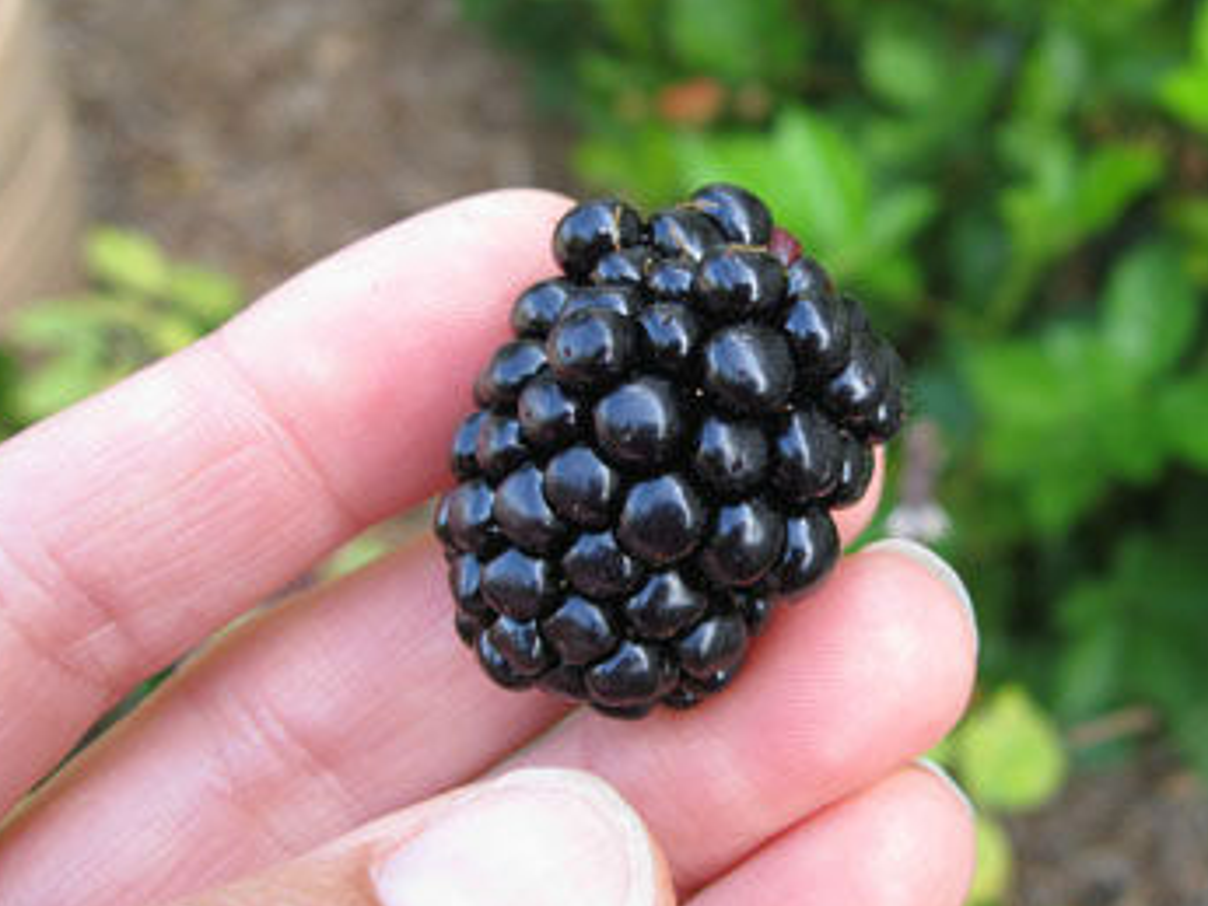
am i right that the blackberry seen at column 660, row 453 is further from camera than point column 194, row 599
Yes or no?
No
Are the camera and point column 488, row 309 separated by more than 20 cm? Yes or no?
No
What's the straight distance from the blackberry seen at column 660, row 453 over to point column 194, row 599 (cm)?
About 4.3 cm
Determine whether point column 474, row 872 is positioned farther from the camera than point column 211, row 690. Yes or no?
No
